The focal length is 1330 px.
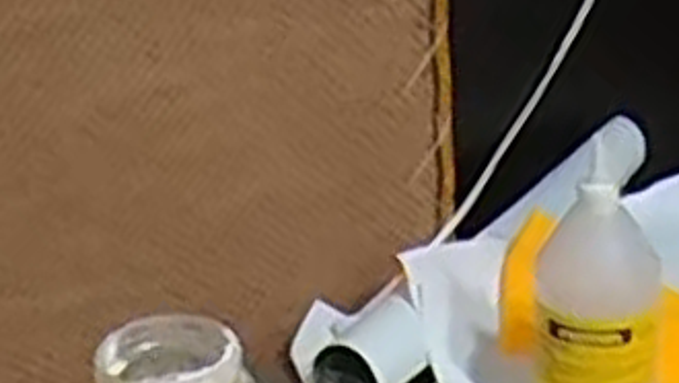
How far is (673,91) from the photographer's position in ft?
4.492

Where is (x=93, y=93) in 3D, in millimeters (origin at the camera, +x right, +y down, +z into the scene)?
(-151, -60, 825)

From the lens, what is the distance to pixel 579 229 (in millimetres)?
776

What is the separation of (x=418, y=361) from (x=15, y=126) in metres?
0.300

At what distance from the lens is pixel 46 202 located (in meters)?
0.829

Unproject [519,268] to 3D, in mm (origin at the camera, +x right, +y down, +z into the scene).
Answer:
(133, 57, 972)

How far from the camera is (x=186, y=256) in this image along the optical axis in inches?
34.99

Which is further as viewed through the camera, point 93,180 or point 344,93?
point 344,93

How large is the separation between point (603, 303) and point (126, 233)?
308 millimetres

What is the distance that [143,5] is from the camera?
2.719 feet

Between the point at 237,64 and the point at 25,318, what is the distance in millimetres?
211

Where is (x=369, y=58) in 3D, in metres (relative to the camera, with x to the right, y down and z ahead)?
(0.021, -0.092, 0.927)

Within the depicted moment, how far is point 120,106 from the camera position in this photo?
837 mm

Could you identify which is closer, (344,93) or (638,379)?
(638,379)

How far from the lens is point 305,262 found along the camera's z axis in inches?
37.21

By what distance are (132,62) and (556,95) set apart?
0.655 metres

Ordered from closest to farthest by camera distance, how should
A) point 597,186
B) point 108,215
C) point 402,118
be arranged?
point 597,186
point 108,215
point 402,118

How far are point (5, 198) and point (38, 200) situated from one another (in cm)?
2.1

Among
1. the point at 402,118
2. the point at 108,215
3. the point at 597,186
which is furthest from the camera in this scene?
the point at 402,118

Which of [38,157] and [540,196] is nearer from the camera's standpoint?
[38,157]

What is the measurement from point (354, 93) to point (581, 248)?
226 millimetres

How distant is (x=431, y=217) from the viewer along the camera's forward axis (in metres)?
0.996

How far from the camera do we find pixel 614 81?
1.360 metres
